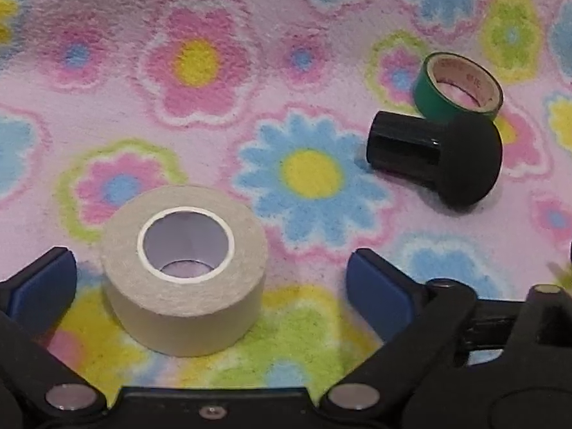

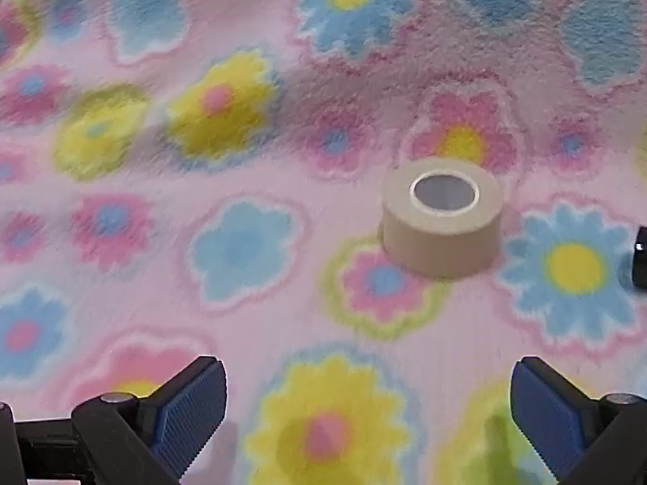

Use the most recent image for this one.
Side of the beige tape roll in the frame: right.
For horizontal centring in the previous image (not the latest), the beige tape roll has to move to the right.
